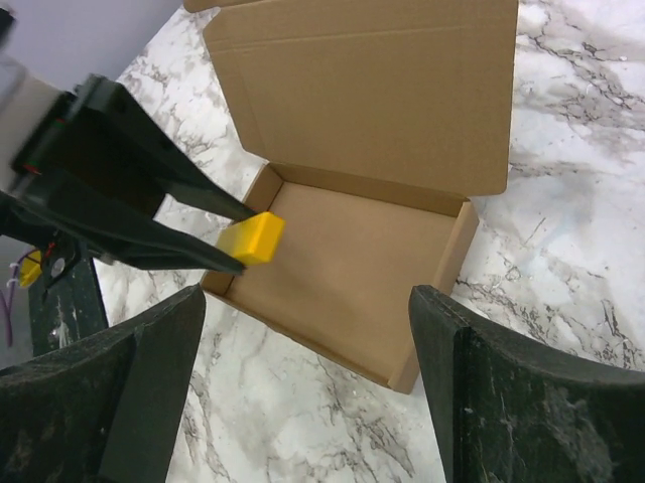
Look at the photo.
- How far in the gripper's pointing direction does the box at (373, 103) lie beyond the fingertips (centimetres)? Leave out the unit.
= 15.4
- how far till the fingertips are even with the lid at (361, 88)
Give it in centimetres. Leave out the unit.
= 16.0
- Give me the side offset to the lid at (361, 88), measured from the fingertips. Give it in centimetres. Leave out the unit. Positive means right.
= +3.3
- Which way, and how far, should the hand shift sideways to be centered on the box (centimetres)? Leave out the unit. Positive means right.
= +4.1
